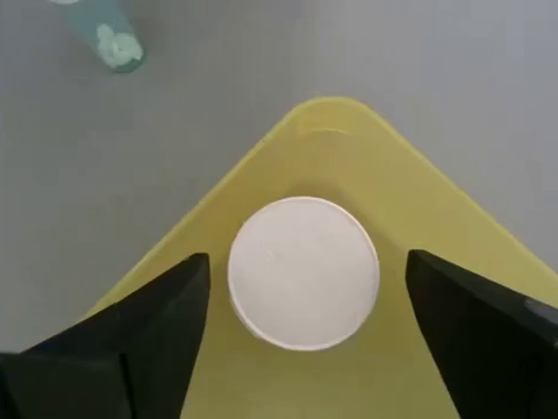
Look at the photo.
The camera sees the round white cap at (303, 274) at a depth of 0.115 metres.
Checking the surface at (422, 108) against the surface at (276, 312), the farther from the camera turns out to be the surface at (422, 108).
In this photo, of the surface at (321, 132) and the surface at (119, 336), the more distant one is the surface at (321, 132).
